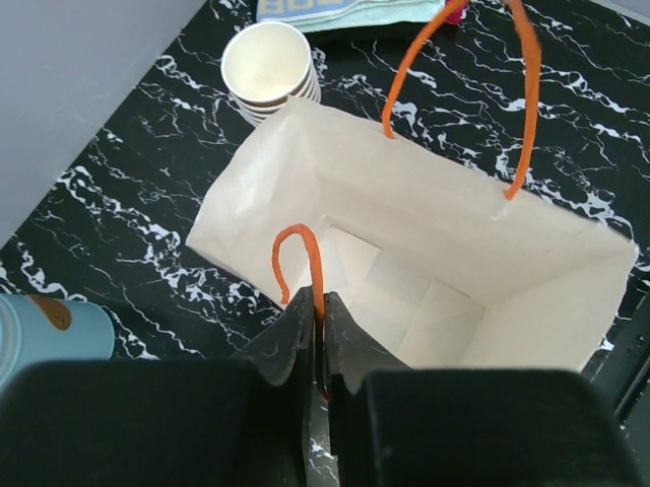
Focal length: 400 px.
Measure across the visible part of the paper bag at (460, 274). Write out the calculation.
Actual span ~ 22.0 cm
Opposite edges: (227, 168), (600, 338)
Span in the image = sqrt((600 - 227)**2 + (338 - 168)**2) = 410 px
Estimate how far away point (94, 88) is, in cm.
53.1
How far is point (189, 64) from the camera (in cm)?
57.4
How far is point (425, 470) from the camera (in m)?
0.03
